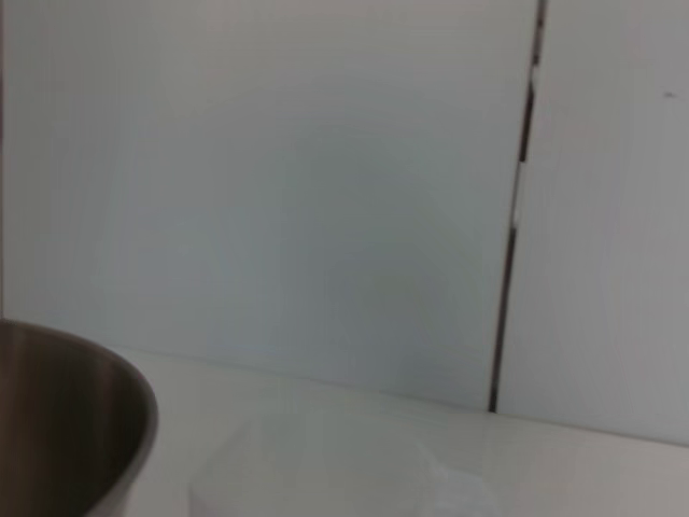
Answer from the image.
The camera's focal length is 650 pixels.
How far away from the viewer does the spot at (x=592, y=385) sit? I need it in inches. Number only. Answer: 16.2
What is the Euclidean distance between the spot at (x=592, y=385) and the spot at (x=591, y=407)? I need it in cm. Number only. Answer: 1.5
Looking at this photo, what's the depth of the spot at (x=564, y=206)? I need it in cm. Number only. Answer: 39.6
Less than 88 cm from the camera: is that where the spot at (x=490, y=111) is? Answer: yes
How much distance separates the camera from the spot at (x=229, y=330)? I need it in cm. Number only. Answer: 48.2
